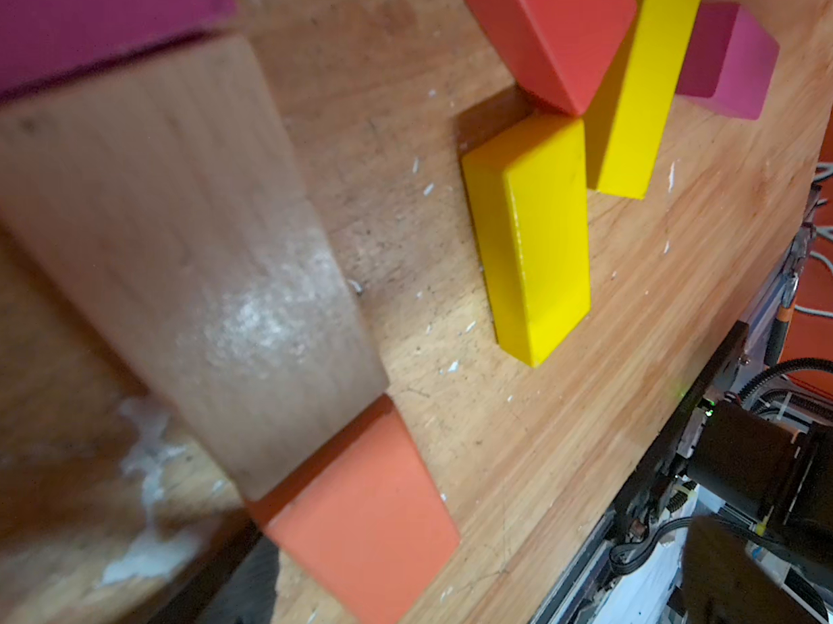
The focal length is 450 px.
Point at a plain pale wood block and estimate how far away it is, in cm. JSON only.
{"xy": [136, 172], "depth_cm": 5.0}
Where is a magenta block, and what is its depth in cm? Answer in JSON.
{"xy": [730, 63], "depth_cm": 15.4}
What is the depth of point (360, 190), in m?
0.085
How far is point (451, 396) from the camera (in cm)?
12.6
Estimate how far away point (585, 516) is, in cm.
24.5
